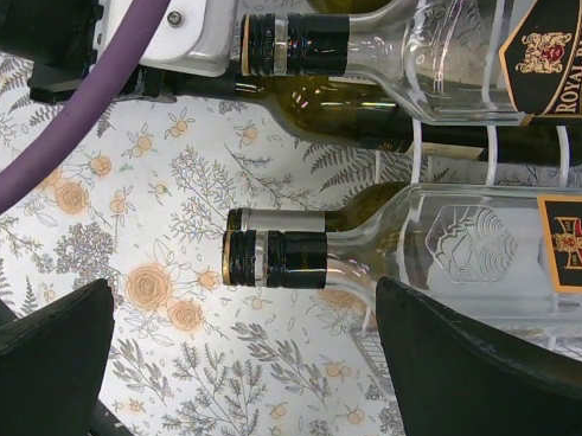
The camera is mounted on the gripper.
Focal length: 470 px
Hey, if someone wanted to slide the wine bottle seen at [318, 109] so it lines up with the gripper, would they push it right or left in the photo?
left
Does the black label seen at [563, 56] lie within 0.1m of the gripper's fingertips in a direct line?
no
The wine bottle is staying where it is; to get the black label there, must it go farther from the camera or closer to it?
farther
